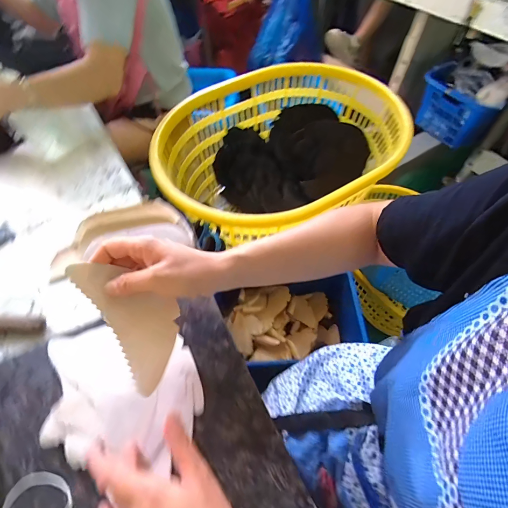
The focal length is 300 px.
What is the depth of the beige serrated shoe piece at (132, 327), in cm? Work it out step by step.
Endpoints: (71, 264), (151, 394)
Actual size: about 15.8 cm
Size in pixels = sqrt((151 - 71)^2 + (394 - 264)^2) = 153 px
Depth = focal length * actual size / size in pixels = 300 * 15.8 / 153 = 31.0 cm
